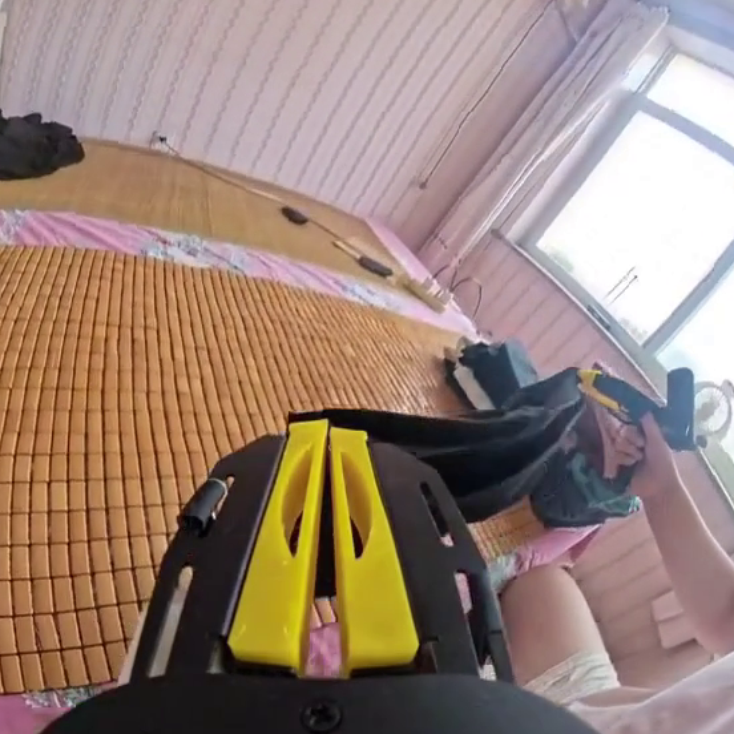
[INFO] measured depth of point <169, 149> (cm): 158
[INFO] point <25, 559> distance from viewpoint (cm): 28
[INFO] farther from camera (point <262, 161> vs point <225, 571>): point <262, 161>
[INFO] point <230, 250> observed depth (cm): 111
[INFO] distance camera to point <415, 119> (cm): 201
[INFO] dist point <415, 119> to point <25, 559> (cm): 254
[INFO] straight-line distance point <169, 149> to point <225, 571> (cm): 213
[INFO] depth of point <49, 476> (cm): 37
